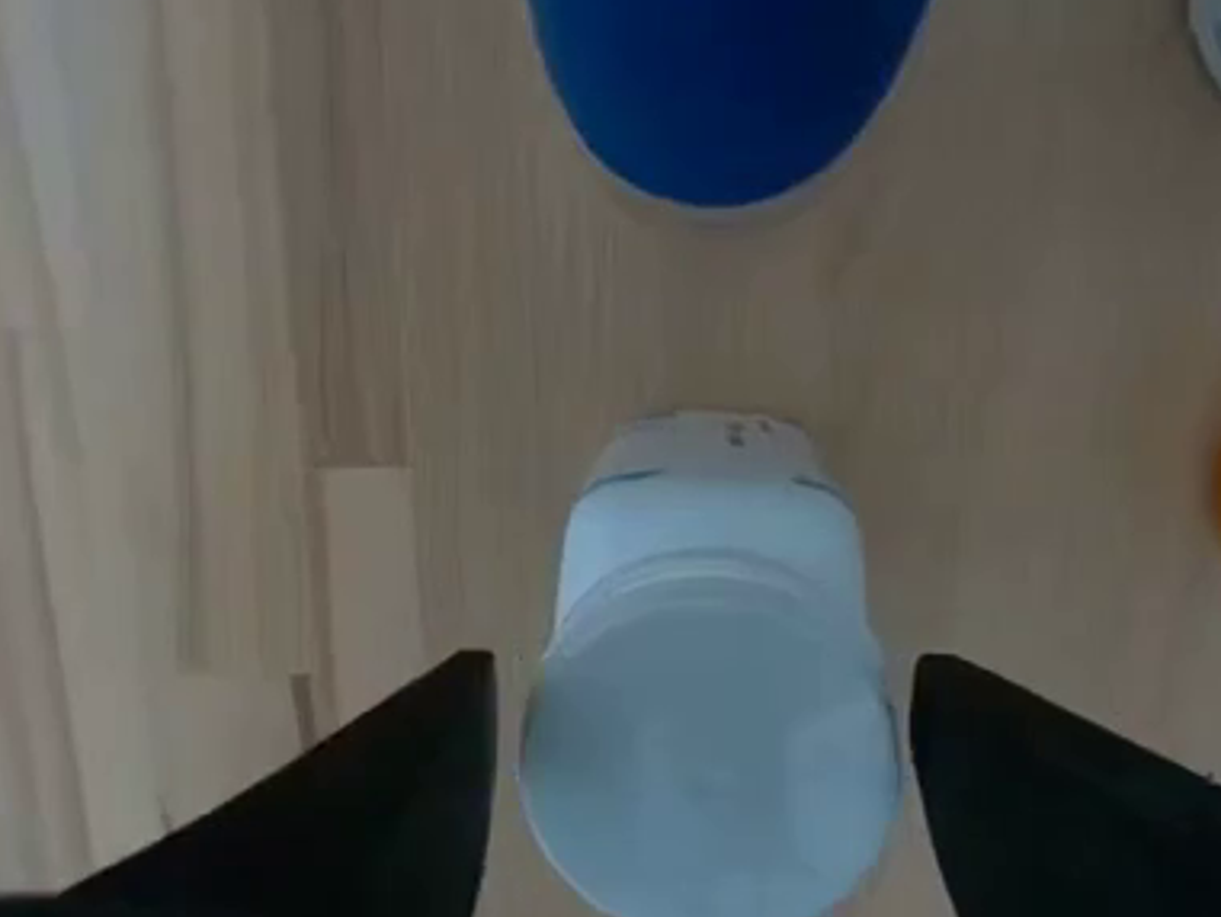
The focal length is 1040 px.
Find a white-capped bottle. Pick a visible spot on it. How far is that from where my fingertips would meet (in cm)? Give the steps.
Where the fingertips would meet: pixel (725, 710), depth ≈ 11.0 cm
White-capped bottle: pixel (713, 723), depth ≈ 10.0 cm
Forward = object depth - fingertip depth = 10.0 - 11.0 = -1.0 cm
Right of the fingertips ≈ -0.2 cm
Down from the fingertips ≈ 0.0 cm
Distance = √(forward² + right² + down²) = √((-1.0)² + (-0.2)² + 0.0²) = 1.0 cm
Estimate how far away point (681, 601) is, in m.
0.10
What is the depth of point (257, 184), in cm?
21.5
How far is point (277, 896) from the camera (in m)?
0.06
